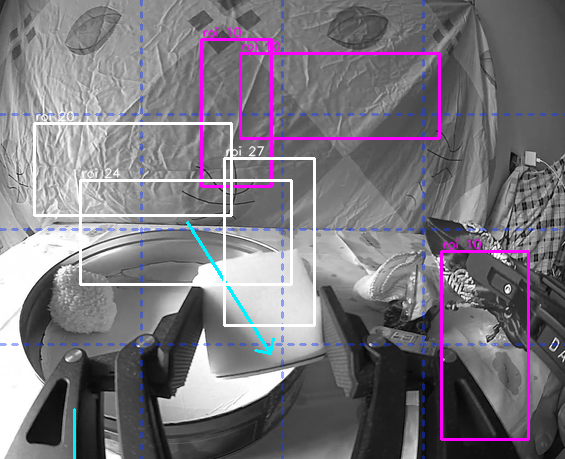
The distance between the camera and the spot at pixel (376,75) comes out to 42.7 cm.
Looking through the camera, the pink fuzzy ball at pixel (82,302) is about 17.5 cm away.
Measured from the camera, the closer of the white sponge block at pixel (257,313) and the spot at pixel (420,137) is the white sponge block at pixel (257,313).
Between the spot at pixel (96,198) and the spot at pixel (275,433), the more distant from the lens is the spot at pixel (96,198).
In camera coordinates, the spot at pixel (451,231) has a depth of 14.1 cm.
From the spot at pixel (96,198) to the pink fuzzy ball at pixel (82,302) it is 34.9 cm.
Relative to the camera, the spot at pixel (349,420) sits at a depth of 14.8 cm.
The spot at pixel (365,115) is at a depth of 45.5 cm.
